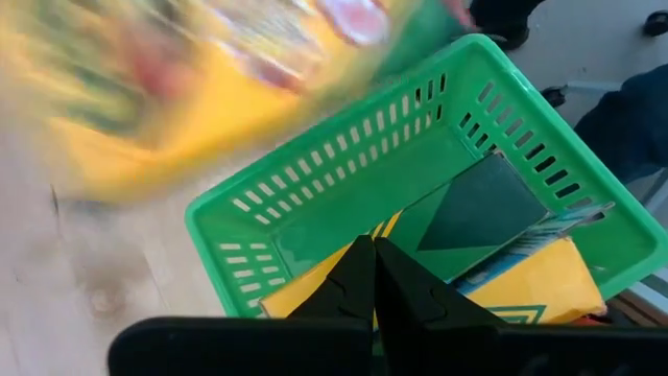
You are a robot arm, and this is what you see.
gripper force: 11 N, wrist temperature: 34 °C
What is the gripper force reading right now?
11 N
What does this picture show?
It shows a robot gripper's view over a green basket holding some packages, with a blurry yellow package nearby.
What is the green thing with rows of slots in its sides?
It is a plastic basket.
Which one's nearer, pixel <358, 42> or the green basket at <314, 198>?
The green basket at <314, 198>
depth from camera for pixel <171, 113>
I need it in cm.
Approx. 21.6cm
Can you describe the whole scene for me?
A green plastic basket with slotted sides sits on a pale wooden surface, with a few packages inside it, including a yellow and green one. A blurry, colorful yellow package is at the upper left, and the dark gripper shows at the bottom. Some dark shapes and part of the floor can be seen at the right.
